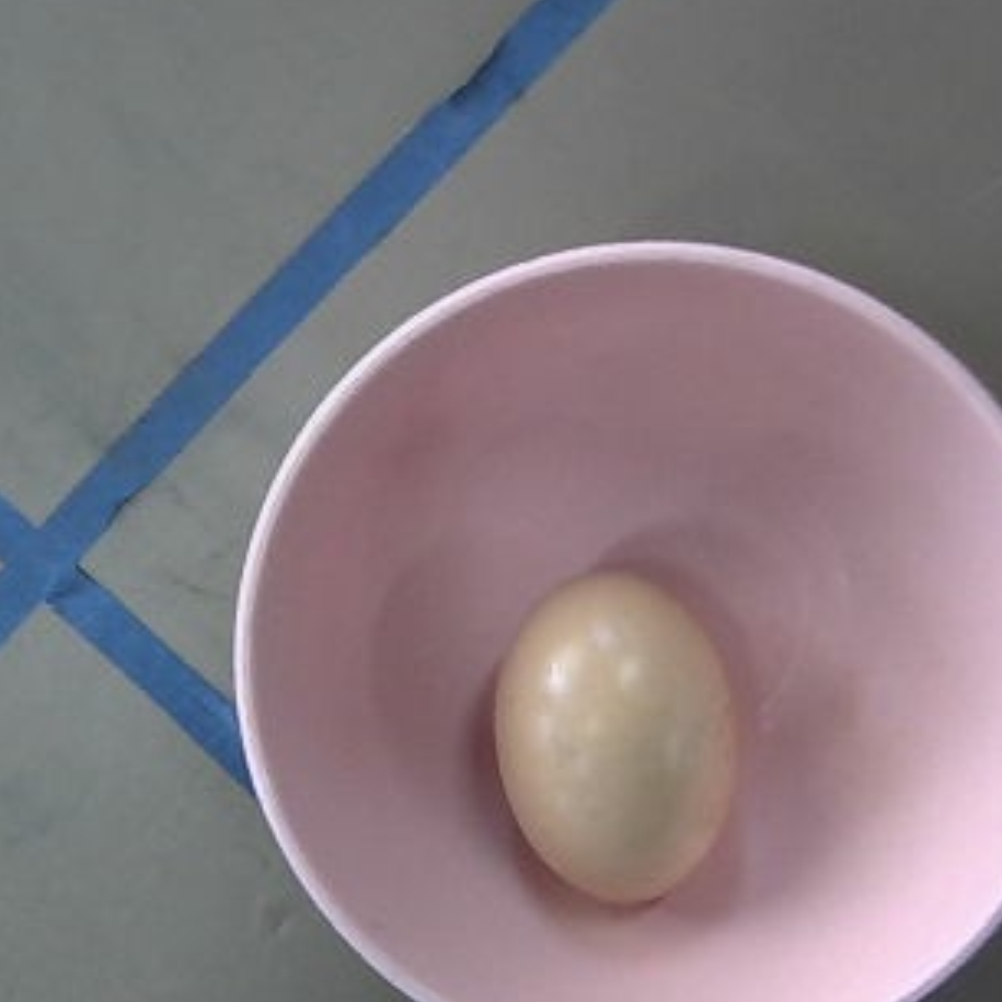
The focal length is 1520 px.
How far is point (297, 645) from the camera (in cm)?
25.6
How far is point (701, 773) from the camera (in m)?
0.262
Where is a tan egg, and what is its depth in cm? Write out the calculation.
Position in the image: (612, 717)
Endpoints: (615, 573), (615, 901)
Size in the image = 901 - 573 = 328 px
Real size ≈ 5.8 cm
Distance = focal length * real size / size in the image = 1520 * 5.8 / 328 = 26.9 cm
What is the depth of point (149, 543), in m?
0.298
